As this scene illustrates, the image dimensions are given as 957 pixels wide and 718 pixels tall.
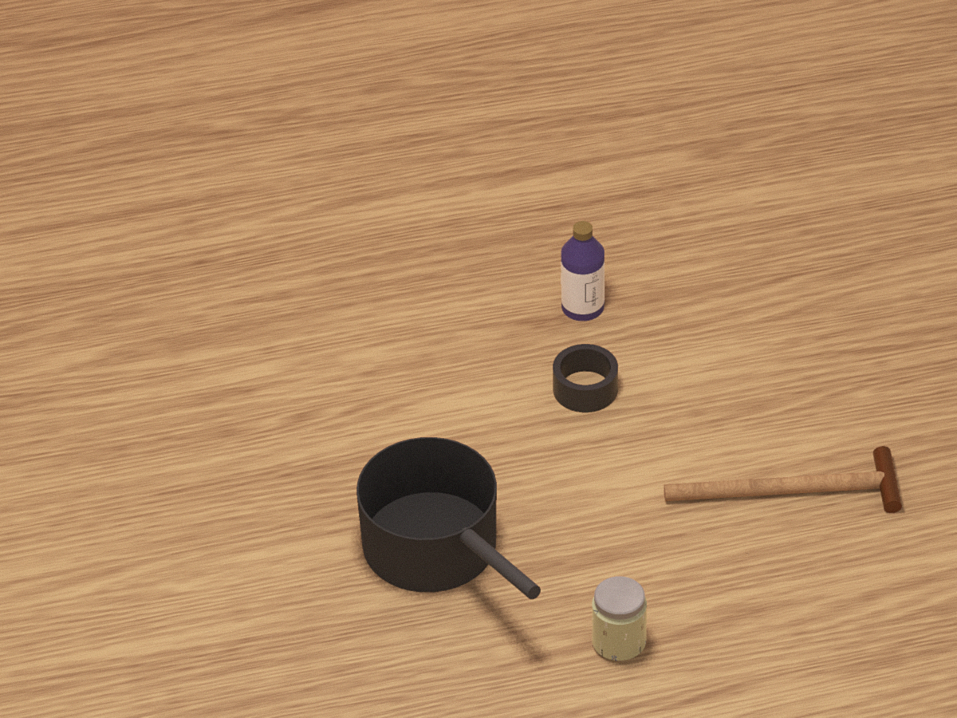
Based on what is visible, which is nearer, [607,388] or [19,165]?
[607,388]

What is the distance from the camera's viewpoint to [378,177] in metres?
5.438

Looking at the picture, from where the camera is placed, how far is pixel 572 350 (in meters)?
5.079

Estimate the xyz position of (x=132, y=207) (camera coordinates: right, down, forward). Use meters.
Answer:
(-0.553, -0.242, 5.399)

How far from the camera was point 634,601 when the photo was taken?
4.650 meters

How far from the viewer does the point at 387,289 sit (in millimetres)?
5253

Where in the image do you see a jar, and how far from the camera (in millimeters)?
(619, 618), 4644 millimeters

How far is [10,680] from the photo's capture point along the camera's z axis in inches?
185.39

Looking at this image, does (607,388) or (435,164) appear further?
(435,164)

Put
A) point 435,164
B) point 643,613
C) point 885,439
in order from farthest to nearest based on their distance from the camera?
point 435,164 > point 885,439 > point 643,613

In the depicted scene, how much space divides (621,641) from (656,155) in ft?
3.514

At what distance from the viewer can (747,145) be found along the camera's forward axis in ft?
17.953

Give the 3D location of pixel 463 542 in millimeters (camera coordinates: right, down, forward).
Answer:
(-21, 258, 4736)

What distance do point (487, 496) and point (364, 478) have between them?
0.182 m

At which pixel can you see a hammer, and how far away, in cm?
(800,484), 490.9 cm

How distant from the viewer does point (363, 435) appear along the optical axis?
5.030 m

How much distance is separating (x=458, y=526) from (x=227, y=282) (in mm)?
639

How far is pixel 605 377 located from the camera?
16.524ft

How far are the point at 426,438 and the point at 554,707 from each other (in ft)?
1.504
